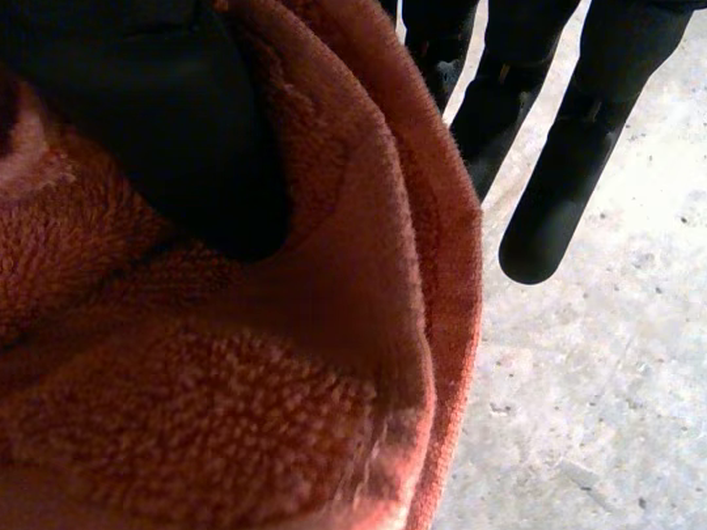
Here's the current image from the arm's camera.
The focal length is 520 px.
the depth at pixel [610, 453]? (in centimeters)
59.5 cm.
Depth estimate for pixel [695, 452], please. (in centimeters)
58.5 cm.
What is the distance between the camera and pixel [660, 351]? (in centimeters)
61.6 cm.
